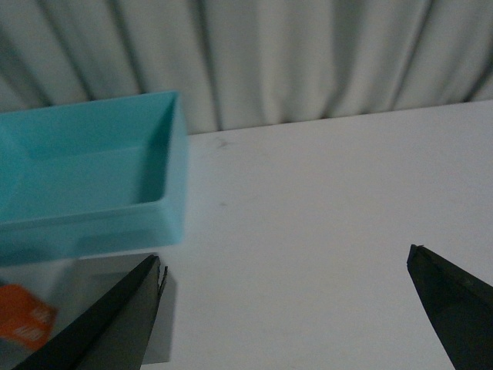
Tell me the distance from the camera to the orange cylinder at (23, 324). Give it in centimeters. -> 29.9
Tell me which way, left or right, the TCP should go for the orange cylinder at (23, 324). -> left
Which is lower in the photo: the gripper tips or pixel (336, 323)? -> pixel (336, 323)
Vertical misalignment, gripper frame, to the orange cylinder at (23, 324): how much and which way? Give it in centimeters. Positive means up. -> -19.6
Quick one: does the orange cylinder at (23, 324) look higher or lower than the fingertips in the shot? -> lower
